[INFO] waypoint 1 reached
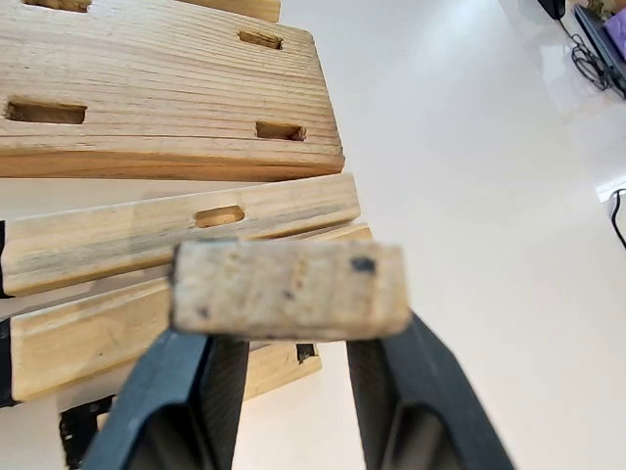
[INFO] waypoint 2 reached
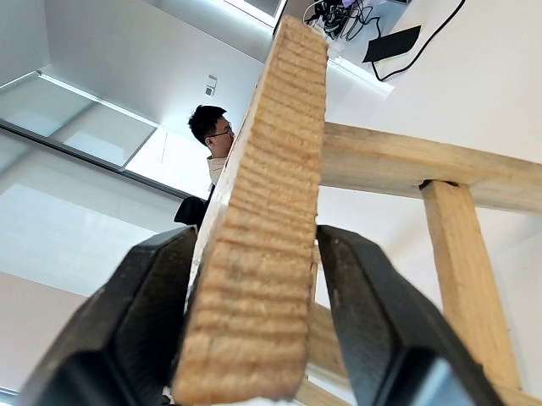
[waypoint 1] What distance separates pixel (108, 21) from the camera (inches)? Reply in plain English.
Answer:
The camera sees pixel (108, 21) at a depth of 7.0 in.
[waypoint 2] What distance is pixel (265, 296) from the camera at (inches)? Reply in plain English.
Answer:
Pixel (265, 296) is at a depth of 2.8 in.
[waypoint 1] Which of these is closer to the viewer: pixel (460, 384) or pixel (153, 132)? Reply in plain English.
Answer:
Of pixel (460, 384) and pixel (153, 132), the lower depth value goes to pixel (460, 384).
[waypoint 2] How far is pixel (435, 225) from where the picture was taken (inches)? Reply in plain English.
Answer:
Measured from the camera, pixel (435, 225) is 5.2 in away.
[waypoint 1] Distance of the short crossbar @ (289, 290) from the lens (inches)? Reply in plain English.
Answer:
Looking through the camera, the short crossbar @ (289, 290) is about 2.4 in away.
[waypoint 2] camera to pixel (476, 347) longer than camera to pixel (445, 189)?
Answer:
No.
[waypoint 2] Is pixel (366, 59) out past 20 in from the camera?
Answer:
Yes.
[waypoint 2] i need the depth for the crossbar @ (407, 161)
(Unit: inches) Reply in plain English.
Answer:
The camera is separated from the crossbar @ (407, 161) by 4.9 in.
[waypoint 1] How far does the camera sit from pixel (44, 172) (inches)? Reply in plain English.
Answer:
Relative to the camera, pixel (44, 172) sits at a depth of 6.2 in.
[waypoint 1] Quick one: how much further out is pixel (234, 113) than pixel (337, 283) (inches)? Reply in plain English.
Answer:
From the camera, pixel (234, 113) is more distant than pixel (337, 283) by 5.1 in.
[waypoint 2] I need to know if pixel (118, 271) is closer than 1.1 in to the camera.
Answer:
No.
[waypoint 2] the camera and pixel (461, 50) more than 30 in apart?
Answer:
No.
